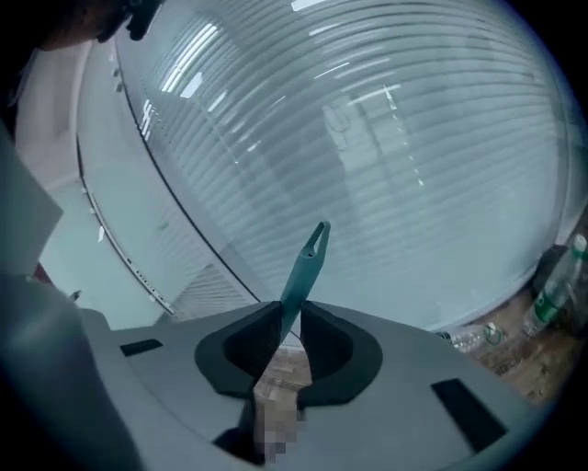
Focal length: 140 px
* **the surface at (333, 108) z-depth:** 140 mm
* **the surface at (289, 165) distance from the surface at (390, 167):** 146 mm
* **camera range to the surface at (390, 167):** 165 mm
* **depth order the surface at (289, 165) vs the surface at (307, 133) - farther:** the surface at (289, 165)
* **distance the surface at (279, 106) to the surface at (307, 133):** 55 mm
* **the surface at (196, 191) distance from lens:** 246 mm
